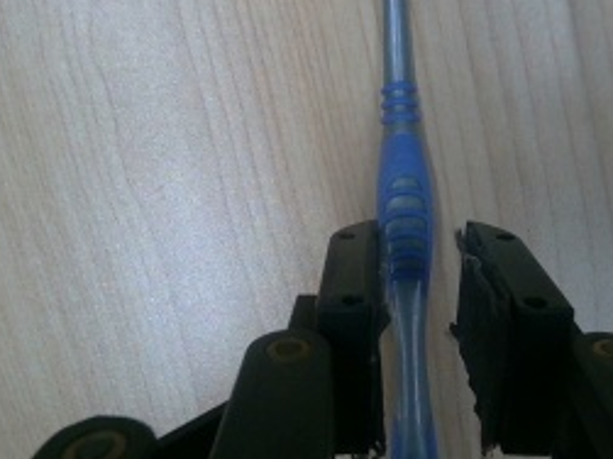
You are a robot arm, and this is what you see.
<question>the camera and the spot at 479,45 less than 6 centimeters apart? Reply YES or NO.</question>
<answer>NO</answer>
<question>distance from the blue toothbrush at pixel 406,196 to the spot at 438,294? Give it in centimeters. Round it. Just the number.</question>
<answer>3</answer>
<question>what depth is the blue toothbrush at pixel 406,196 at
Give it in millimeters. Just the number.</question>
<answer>112</answer>
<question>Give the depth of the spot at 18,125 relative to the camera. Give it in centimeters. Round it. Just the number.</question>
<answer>14</answer>
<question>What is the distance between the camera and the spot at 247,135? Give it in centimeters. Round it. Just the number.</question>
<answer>13</answer>
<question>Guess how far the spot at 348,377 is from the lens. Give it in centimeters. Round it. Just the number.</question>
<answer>8</answer>
